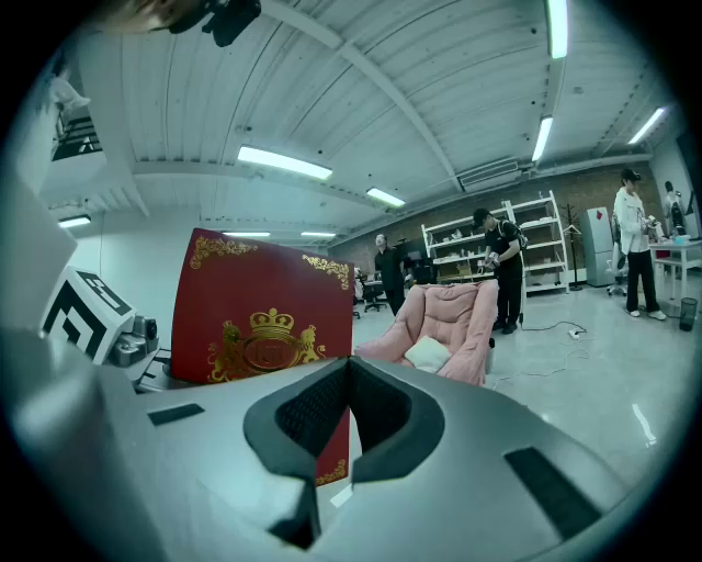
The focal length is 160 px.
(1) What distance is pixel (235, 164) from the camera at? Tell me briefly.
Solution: Along the camera's viewing axis, pixel (235, 164) is 1.74 m out.
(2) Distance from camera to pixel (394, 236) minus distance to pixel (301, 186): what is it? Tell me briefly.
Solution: Along the optical axis, pixel (394, 236) is offset behind pixel (301, 186) by 2.26 m.
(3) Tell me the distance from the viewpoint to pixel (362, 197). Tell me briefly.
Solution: The range from the camera to pixel (362, 197) is 3.54 m.
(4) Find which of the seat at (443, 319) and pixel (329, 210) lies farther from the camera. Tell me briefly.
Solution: Comparing pixel (329, 210) and the seat at (443, 319), the more distant object is pixel (329, 210).
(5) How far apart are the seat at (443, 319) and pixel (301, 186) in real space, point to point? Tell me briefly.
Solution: The estimated distance from pixel (301, 186) to the seat at (443, 319) is 2.81 m.
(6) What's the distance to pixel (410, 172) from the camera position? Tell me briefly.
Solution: In this image, the depth of pixel (410, 172) is roughly 2.74 m.
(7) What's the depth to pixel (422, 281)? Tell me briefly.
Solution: From where the picture was taken, pixel (422, 281) is about 3.05 m away.
